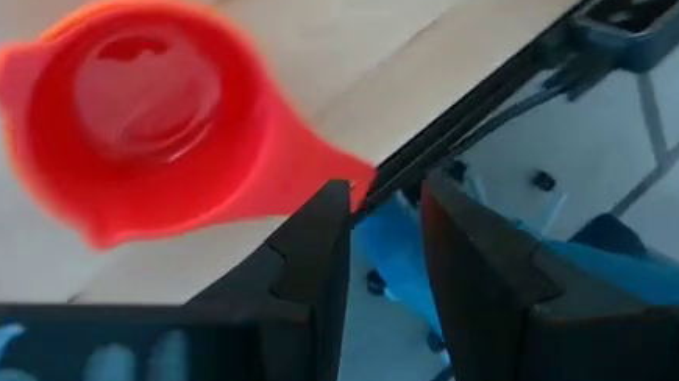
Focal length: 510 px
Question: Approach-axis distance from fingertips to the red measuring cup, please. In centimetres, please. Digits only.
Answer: 9.7

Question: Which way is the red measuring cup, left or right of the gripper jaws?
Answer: left

